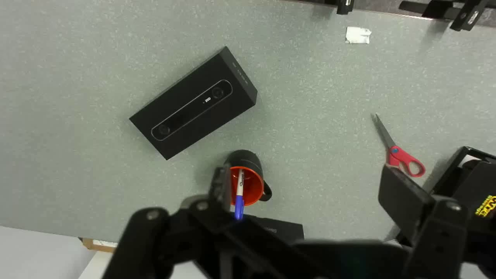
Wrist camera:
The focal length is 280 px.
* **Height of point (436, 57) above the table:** 0.0 cm
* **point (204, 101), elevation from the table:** 7.5 cm
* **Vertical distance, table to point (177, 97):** 7.5 cm
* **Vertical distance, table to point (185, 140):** 7.5 cm
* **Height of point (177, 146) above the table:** 7.5 cm
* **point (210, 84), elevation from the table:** 7.4 cm
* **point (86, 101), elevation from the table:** 0.0 cm
